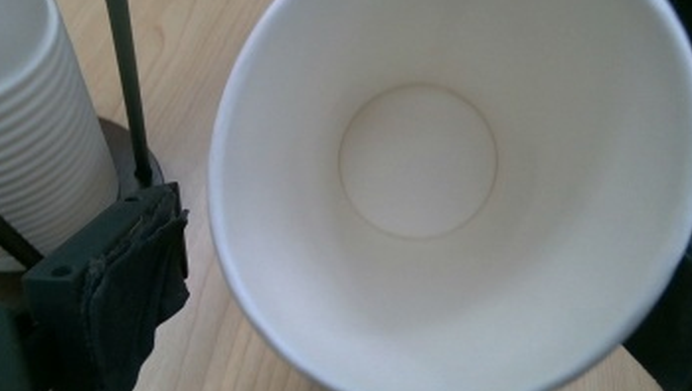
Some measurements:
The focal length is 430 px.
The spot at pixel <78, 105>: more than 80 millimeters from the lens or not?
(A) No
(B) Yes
B
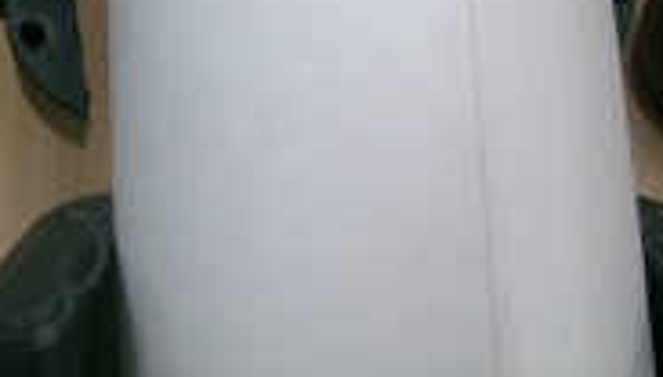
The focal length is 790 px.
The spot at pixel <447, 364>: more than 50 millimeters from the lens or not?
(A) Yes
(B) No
A
